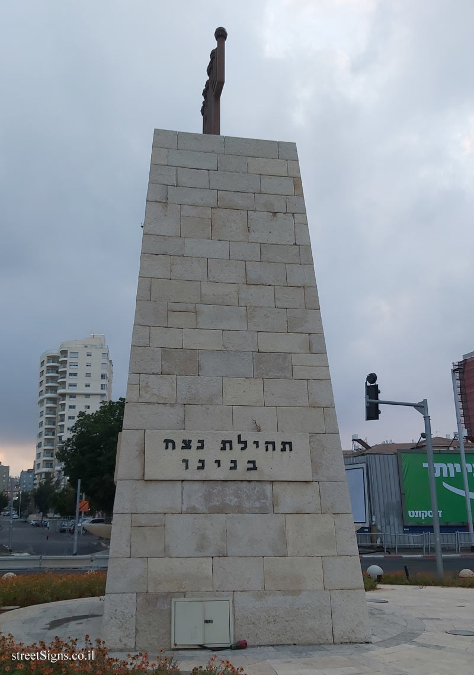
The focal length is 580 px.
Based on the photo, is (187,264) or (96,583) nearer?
(187,264)

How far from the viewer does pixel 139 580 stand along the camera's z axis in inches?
320

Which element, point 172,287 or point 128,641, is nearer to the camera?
point 128,641

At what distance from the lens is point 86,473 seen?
4447cm

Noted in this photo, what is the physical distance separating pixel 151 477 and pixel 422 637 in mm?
4707

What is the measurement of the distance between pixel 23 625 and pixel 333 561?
16.5ft

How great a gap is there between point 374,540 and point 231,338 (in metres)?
28.5

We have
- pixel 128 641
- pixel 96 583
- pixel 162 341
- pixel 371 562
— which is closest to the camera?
pixel 128 641

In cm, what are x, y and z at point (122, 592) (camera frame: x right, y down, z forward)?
(-159, 353, 803)

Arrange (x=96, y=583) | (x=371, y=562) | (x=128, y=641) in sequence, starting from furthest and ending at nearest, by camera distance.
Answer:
(x=371, y=562) → (x=96, y=583) → (x=128, y=641)

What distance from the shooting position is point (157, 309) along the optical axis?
9.48 metres

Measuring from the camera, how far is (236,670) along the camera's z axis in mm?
6508

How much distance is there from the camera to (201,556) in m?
8.41

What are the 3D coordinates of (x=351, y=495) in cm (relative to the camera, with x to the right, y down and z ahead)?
(698, 963, 3528)

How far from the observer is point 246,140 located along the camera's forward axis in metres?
11.0

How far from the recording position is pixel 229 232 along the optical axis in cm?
1023

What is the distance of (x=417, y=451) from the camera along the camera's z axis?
36.7 m

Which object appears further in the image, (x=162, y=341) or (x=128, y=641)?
(x=162, y=341)

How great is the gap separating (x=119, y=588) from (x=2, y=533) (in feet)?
191

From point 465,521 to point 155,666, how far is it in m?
34.0

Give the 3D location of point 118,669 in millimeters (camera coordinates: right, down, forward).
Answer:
(-1224, 3425, 5973)

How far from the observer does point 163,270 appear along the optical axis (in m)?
9.73

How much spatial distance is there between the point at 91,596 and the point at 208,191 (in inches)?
360
